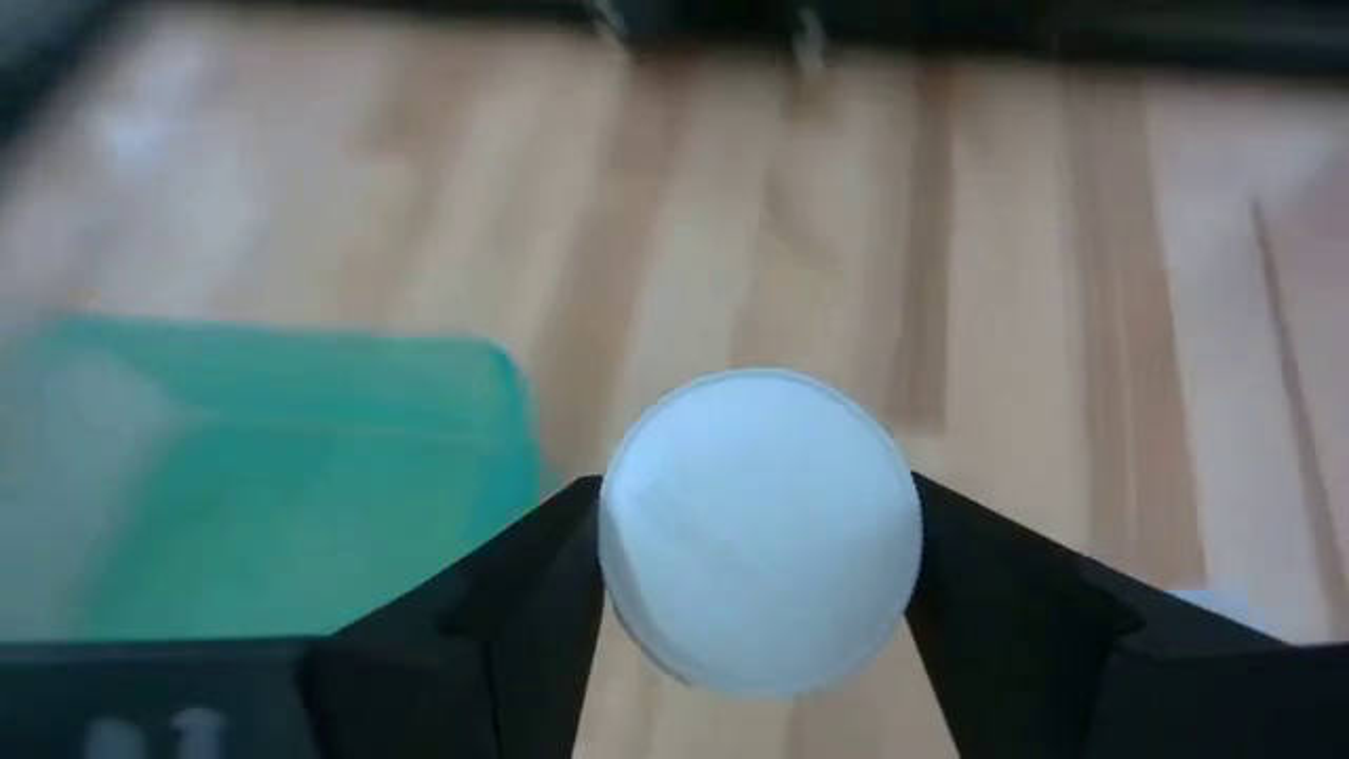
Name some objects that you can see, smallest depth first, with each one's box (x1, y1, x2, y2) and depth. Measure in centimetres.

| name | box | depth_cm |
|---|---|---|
| white object | [599, 369, 921, 698] | 9.3 |
| green plastic container | [0, 316, 544, 641] | 27.3 |

